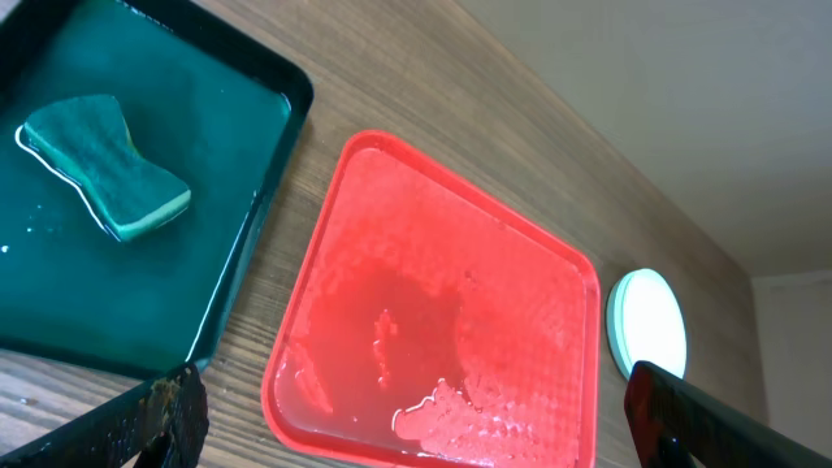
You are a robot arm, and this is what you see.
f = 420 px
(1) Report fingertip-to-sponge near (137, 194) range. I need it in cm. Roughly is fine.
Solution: About 27 centimeters
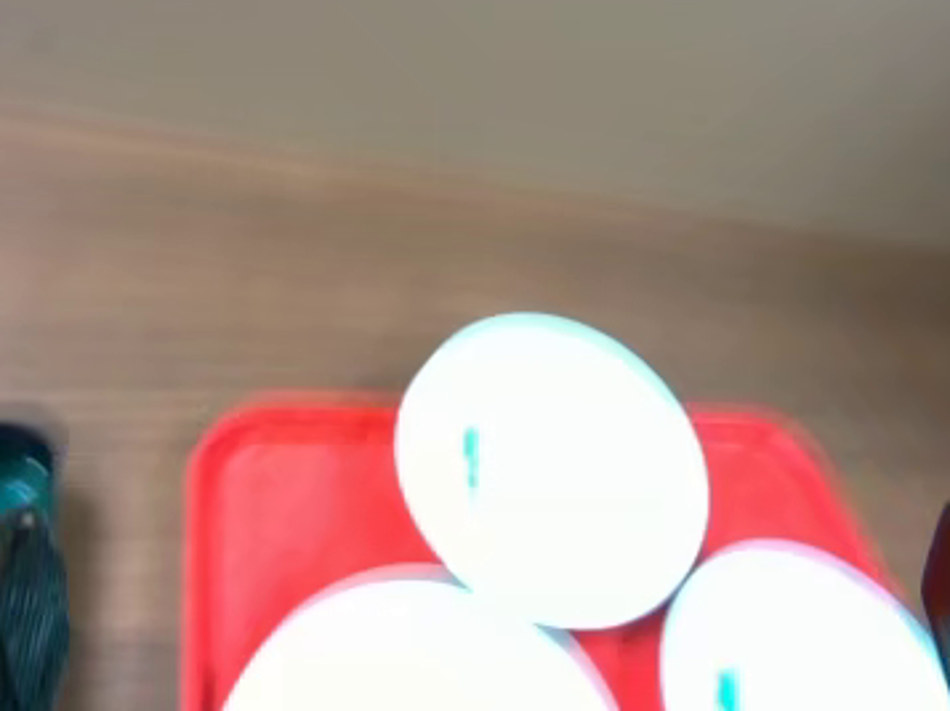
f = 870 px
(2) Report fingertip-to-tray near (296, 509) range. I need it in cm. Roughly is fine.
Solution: About 38 centimeters
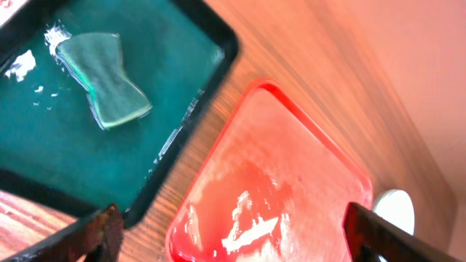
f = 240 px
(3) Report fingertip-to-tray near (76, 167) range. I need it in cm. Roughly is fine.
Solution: About 22 centimeters
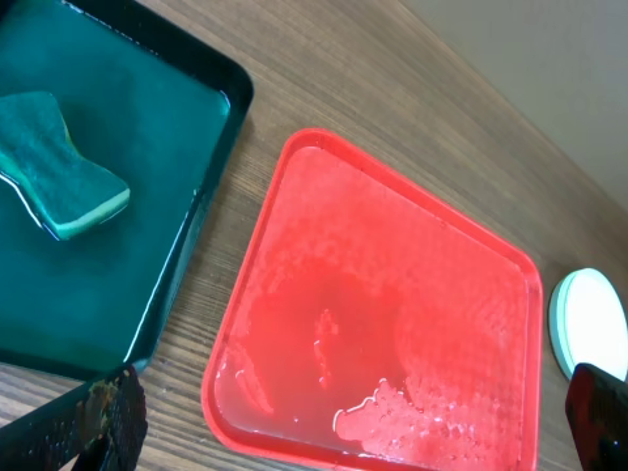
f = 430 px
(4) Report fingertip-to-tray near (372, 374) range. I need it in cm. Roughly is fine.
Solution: About 33 centimeters
